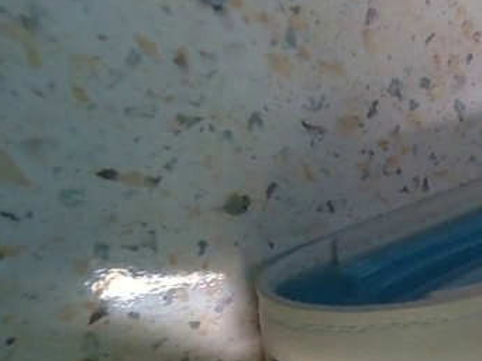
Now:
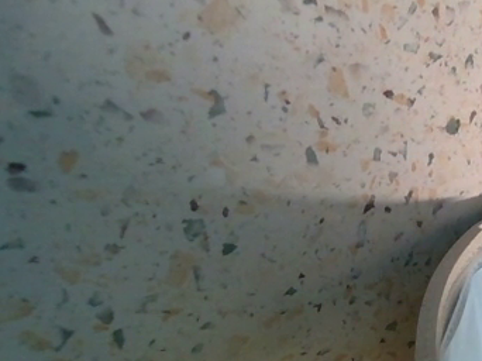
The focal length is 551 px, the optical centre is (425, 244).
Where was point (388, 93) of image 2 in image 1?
[106, 174]
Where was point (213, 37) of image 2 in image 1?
out of view
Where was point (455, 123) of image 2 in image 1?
[241, 200]
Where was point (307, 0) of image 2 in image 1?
out of view
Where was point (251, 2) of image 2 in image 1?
out of view
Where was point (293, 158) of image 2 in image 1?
out of view
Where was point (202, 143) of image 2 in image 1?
out of view
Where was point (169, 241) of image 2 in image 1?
out of view
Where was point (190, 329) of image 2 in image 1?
out of view
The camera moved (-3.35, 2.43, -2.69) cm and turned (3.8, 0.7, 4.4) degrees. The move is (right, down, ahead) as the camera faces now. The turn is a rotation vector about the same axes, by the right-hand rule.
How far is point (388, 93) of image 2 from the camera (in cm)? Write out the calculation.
Same point in image 1: (106, 174)
Lens distortion: small
Corrected for the turn = (106, 174) rotated by (-3.8, -0.7, -4.4) degrees = (95, 235)
Parallax in x = 95 - 388 = -293 px
Pixels from centre = 95 - 425 = -330 px
Depth = (focal length * move right - pixels from centre * move ahead) / parallax = (551 * (-3.35) - (-330) * (-2.69)) / (-293) = (-1845.85 - 887.7) / (-293) = -2733.55 / (-293) = 9.3 cm
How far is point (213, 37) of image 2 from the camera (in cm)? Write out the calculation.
Same point in image 1: out of view, so can't triangulate
Depth by eye: about 7.1 cm
